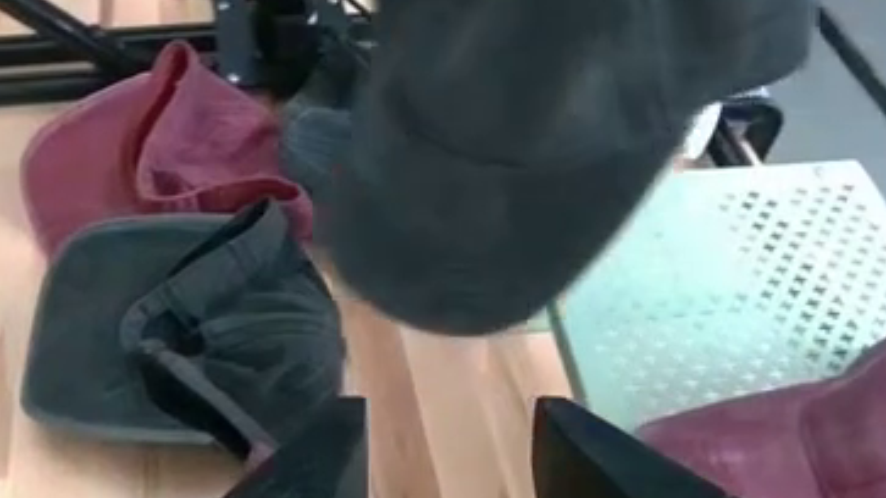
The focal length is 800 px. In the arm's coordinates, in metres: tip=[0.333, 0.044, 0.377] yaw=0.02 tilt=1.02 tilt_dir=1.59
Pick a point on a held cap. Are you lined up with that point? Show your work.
Held cap: pixel (552, 84)
Where the gripper would land if lowered straight down: below the picture
Offset right in the picture ≈ 0.039 m
Offset up in the picture ≈ 0.142 m
Picture right, in the arm's axes = (cos(yaw), sin(yaw)) = (cos(0.02), sin(0.02)) = (1.000, 0.020)
Picture up, in the arm's axes = (-sin(yaw), cos(yaw)) = (-0.020, 1.000)
Move = offset right × picture right + offset up × picture up = 0.039 × (1.000, 0.020) + 0.142 × (-0.020, 1.000) = (0.036, 0.143) m
New position = tip + move = (0.333, 0.044) + (0.036, 0.143) = (0.369, 0.187) m
Length of the move = √(0.036² + 0.143²) = 0.147 m
Lined up (within 0.02 m)? 0.147 ≥ 0.02, so no
